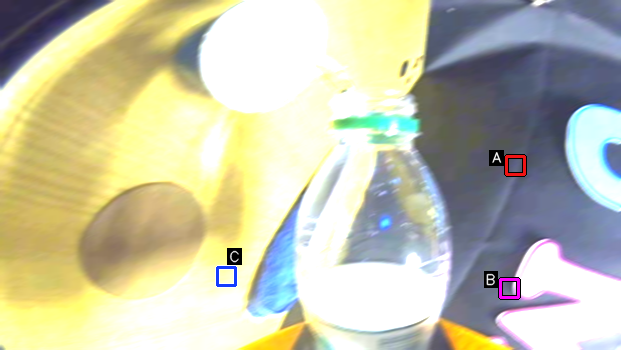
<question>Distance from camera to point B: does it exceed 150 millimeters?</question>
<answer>Yep</answer>
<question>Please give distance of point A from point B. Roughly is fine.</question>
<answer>269 millimeters</answer>
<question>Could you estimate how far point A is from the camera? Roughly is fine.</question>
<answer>404 millimeters</answer>
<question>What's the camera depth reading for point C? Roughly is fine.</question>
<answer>250 millimeters</answer>
